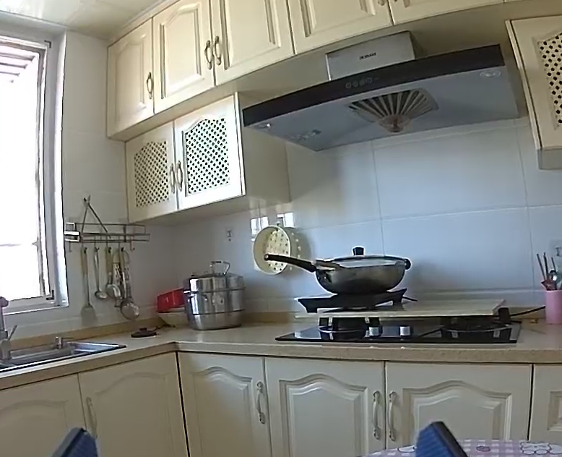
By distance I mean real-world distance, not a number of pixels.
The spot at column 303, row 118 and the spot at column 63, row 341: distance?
1.30m
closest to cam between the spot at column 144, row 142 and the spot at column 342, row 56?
the spot at column 342, row 56
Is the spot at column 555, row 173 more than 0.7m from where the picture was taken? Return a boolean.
true
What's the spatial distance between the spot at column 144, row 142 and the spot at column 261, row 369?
1.33m
